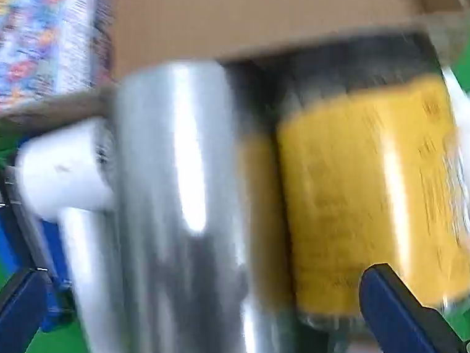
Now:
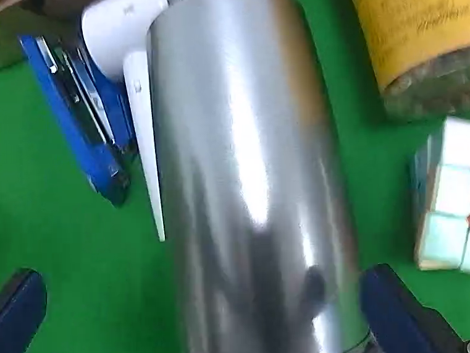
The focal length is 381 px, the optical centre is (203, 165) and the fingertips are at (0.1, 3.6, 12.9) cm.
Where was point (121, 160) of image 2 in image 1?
[58, 296]
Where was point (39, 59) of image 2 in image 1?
out of view
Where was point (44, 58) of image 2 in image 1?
out of view
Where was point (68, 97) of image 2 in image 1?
[9, 235]
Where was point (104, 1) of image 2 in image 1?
[41, 143]
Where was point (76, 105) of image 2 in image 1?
[16, 243]
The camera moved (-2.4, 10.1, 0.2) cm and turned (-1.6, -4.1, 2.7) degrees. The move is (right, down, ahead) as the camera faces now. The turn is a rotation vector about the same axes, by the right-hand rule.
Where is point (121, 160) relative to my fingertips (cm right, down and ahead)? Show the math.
Match in image 1: (58, 296)
Lens distortion: too large to triangulate
Depth by eye ≈ 27.0 cm
Right of the camera = (x - centre x) × depth / focal length = (121 - 203) × 27.0 / 381 = -5.8 cm
Down from the camera = (y - centre y) × depth / focal length = (160 - 165) × 27.0 / 381 = -0.4 cm
From the fingertips = (right, down, depth) - fingertips = (-5.8, -0.4, 27.0) - (0.1, 3.6, 12.9) = (-5.9, -4.0, 14.1) cm
Between the fingers? no
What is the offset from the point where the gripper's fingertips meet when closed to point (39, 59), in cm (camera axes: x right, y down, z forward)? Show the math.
Match in image 1: out of view, so can't triangulate
Depth by eye ≈ 27.3 cm
Right of the camera ≈ -13.1 cm
Down from the camera ≈ -8.5 cm
From the fingertips = (right, down, depth) - fingertips = (-13.1, -8.5, 27.3) - (0.1, 3.6, 12.9) = (-13.2, -12.1, 14.4) cm
Between the fingers? no
